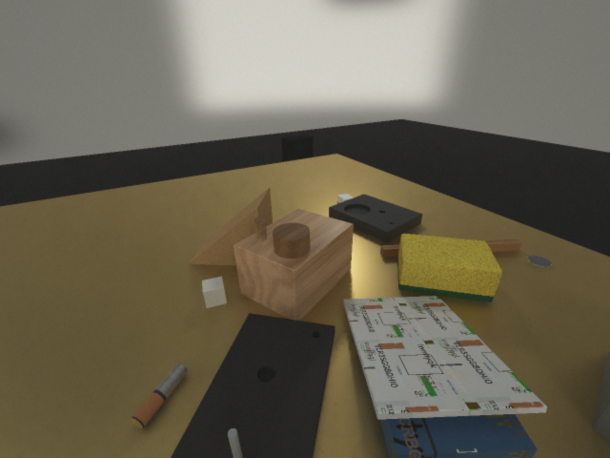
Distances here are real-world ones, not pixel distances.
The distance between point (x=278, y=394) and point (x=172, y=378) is 8 cm.
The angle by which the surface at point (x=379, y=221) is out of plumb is 90°.
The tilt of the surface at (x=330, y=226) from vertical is 90°.
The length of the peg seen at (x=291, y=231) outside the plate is 2 cm.
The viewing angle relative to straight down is 62°.
